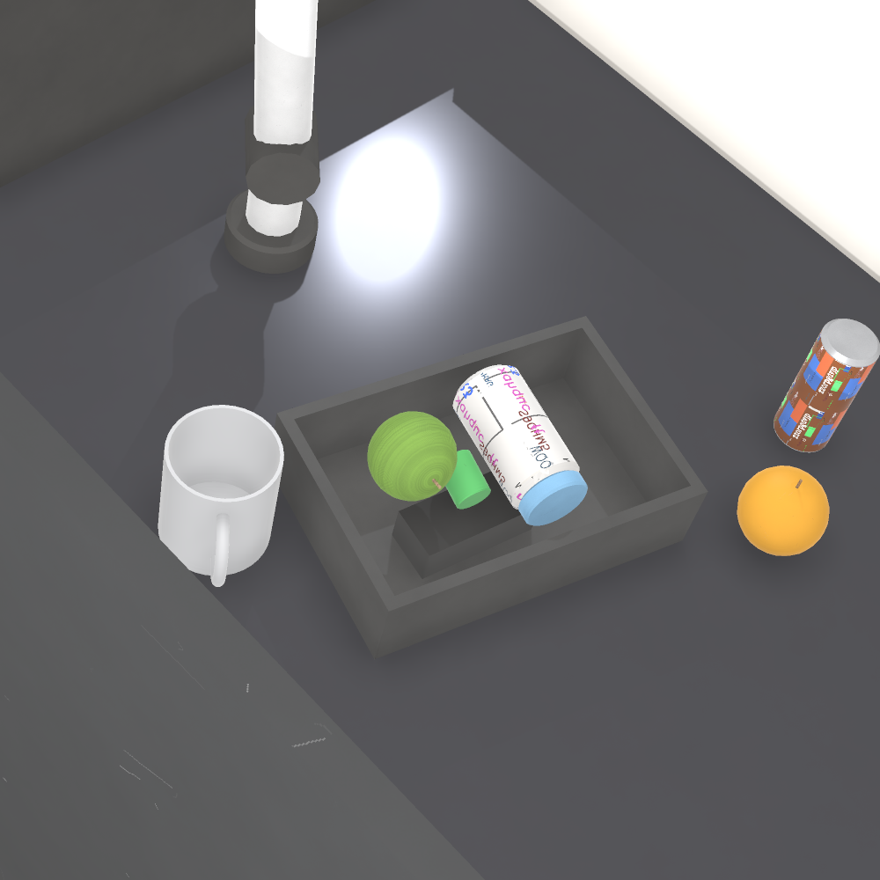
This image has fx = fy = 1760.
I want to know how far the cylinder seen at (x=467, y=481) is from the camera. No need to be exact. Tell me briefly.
5 ft from the camera.
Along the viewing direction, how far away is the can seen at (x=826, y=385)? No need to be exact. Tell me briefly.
Depth: 5 ft.
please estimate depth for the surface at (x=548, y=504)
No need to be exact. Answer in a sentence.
The camera is 5 ft from the surface at (x=548, y=504).
